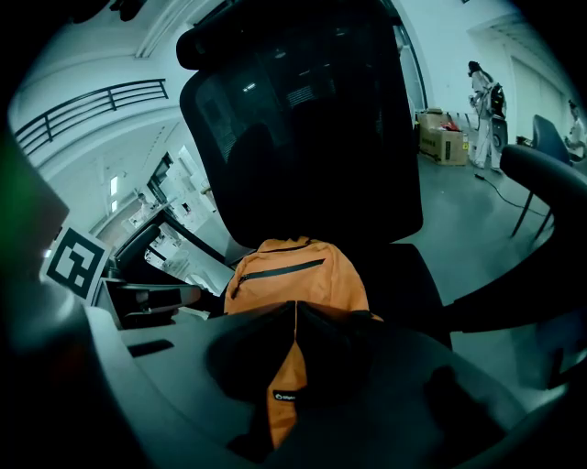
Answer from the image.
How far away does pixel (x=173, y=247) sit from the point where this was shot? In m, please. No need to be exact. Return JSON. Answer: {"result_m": 2.14}
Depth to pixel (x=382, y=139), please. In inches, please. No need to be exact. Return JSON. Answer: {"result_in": 7}
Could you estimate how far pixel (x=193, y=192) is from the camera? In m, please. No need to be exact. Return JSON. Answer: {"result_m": 2.93}
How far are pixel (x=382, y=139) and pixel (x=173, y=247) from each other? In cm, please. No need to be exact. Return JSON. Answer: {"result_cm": 320}
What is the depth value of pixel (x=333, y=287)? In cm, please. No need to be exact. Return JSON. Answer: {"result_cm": 21}
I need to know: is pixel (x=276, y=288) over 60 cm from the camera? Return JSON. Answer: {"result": false}
